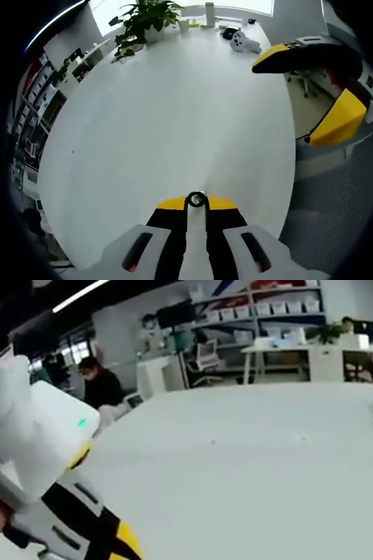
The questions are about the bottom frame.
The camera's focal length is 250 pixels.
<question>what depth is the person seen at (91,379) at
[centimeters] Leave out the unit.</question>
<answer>234.3</answer>
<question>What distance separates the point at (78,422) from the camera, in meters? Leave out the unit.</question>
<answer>0.136</answer>
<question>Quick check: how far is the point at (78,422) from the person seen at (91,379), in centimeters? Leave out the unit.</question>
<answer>241.7</answer>
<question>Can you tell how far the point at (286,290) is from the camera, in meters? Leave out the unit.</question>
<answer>4.050</answer>
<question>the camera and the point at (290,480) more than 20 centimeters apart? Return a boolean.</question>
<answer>True</answer>
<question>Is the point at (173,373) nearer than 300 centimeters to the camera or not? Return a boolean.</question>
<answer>False</answer>
